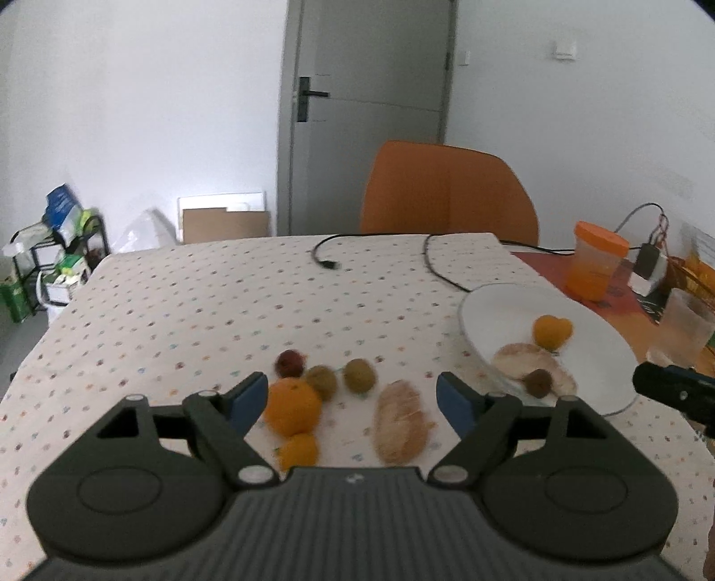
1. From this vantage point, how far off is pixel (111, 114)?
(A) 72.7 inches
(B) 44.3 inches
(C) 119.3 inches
B
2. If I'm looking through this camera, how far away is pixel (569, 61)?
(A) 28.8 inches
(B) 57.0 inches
A
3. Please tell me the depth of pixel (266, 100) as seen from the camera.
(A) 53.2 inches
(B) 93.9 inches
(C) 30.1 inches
A
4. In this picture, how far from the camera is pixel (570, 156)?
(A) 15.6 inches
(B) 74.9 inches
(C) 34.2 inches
C
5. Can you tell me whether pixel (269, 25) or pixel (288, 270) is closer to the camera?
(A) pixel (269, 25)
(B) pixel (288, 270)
B
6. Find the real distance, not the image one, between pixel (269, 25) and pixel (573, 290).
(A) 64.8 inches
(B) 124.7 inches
A
